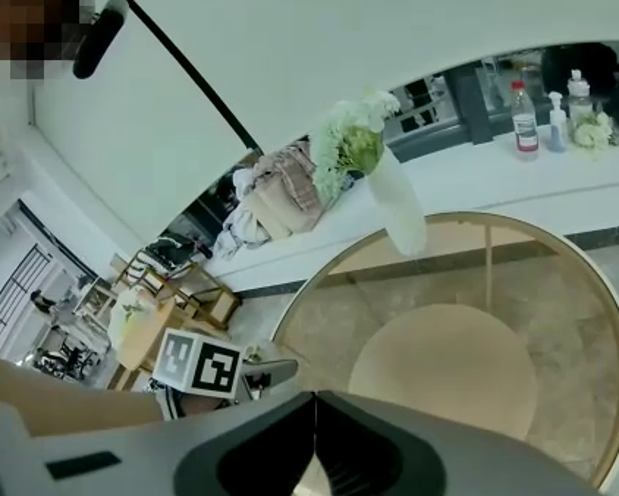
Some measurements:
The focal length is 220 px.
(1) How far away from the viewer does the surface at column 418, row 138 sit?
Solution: Approximately 847 millimetres.
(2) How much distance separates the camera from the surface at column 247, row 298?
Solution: Looks like 1612 millimetres.
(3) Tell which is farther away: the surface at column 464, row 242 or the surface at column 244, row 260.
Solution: That's the surface at column 244, row 260.
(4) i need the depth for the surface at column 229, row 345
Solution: It's about 232 millimetres away.
